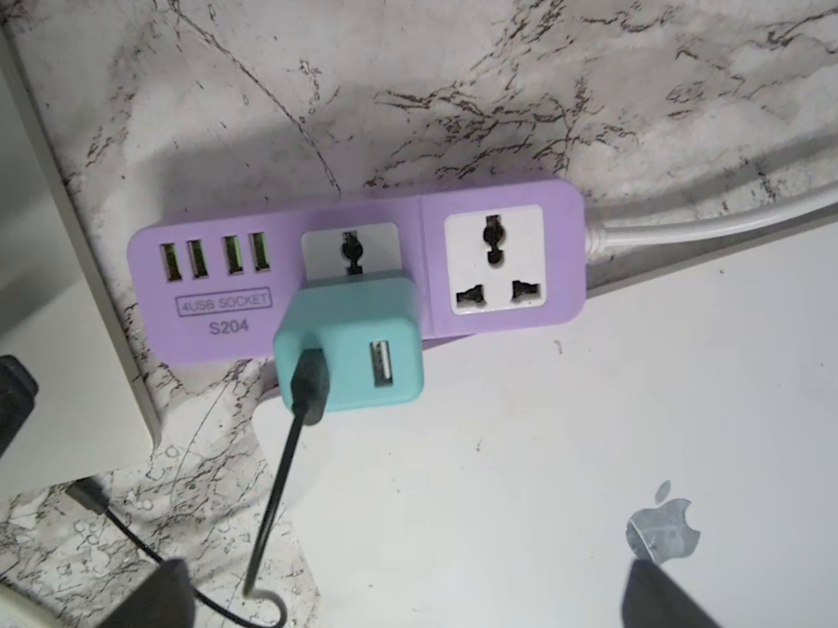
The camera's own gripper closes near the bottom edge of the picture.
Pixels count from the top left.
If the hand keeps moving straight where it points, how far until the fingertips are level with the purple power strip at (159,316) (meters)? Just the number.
0.105
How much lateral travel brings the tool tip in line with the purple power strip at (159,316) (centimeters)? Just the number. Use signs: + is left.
9.2
